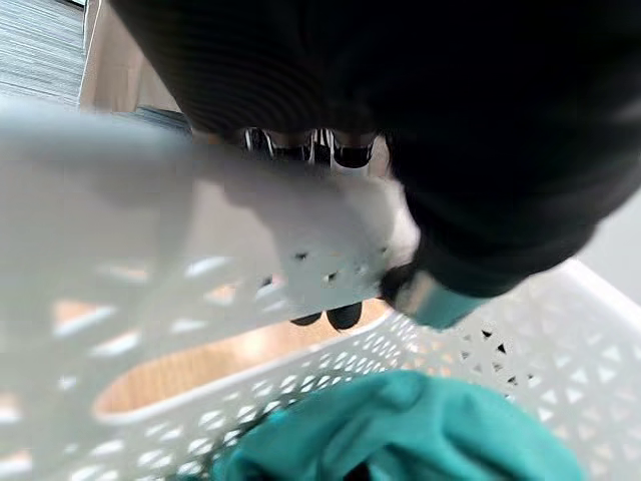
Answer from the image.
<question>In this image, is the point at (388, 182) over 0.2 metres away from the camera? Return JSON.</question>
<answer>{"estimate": false}</answer>
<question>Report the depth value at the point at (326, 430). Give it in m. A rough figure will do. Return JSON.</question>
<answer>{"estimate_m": 0.12}</answer>
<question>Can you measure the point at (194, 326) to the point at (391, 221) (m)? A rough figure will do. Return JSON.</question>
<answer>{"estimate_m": 0.06}</answer>
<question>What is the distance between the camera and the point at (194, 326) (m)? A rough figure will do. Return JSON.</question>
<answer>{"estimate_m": 0.07}</answer>
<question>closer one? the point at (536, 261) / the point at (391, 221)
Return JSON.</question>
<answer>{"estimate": "point at (536, 261)"}</answer>
